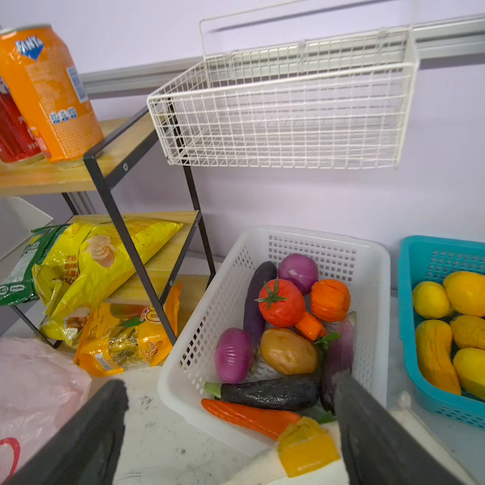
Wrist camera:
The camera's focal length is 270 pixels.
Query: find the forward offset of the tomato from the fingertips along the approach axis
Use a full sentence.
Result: The remaining forward travel before the fingers are even with the tomato is 27.9 centimetres.
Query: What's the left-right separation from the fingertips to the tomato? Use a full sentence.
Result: The off-center distance of the tomato from the gripper centerline is 9.1 centimetres to the right.
